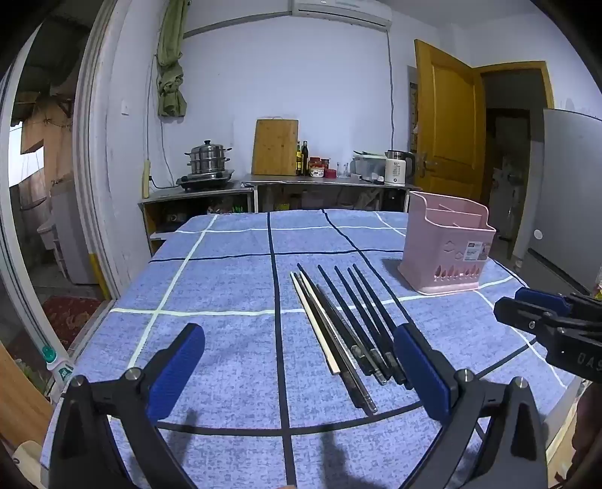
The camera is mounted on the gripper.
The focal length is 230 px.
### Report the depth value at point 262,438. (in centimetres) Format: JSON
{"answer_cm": 13.5}

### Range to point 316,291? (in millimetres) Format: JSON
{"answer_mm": 319}

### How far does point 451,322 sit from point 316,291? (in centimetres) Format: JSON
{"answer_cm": 19.3}

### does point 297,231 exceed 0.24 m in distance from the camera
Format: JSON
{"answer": true}

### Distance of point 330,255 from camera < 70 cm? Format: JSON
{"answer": true}

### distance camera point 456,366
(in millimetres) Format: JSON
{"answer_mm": 182}

